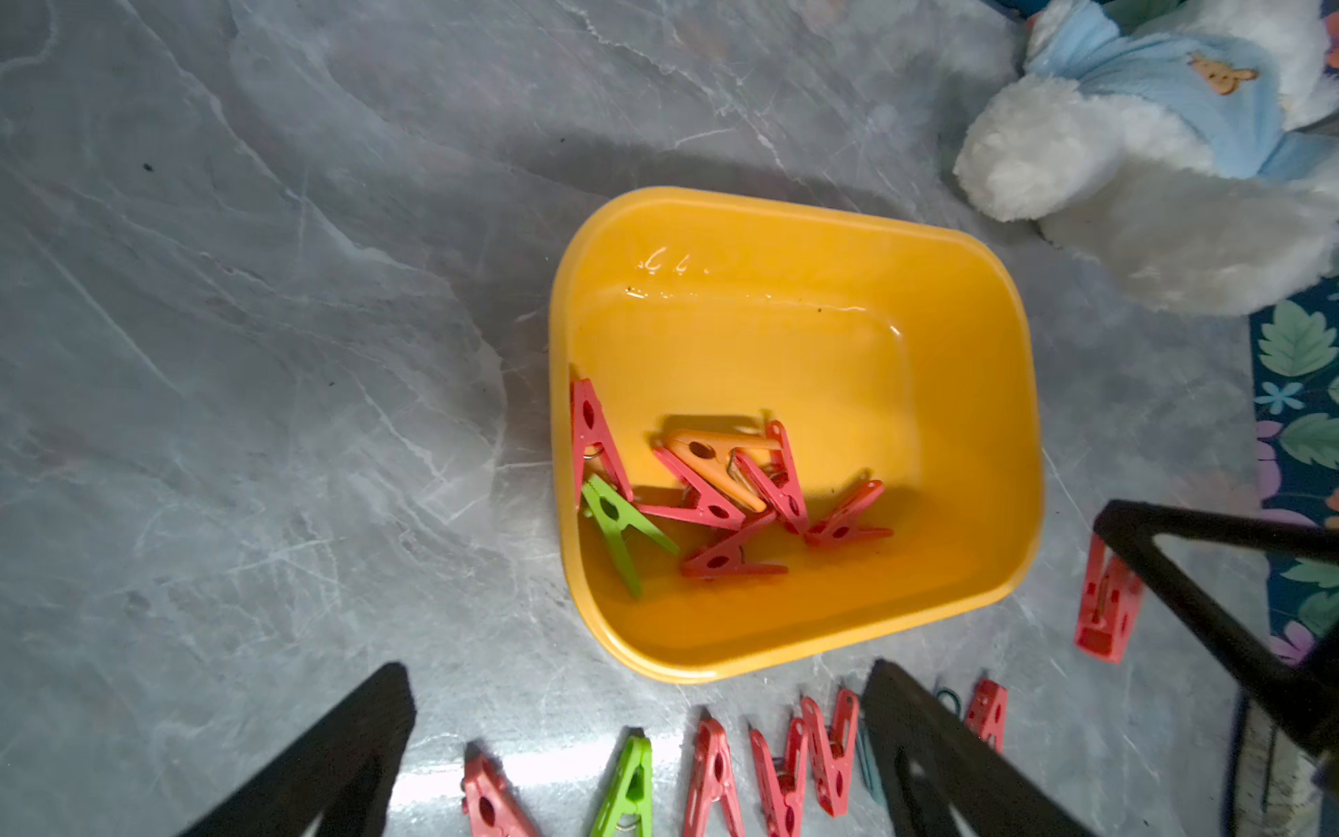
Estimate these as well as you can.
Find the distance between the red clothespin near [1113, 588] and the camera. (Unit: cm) approx. 16.2 centimeters
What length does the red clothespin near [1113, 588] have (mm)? approx. 37 millimeters
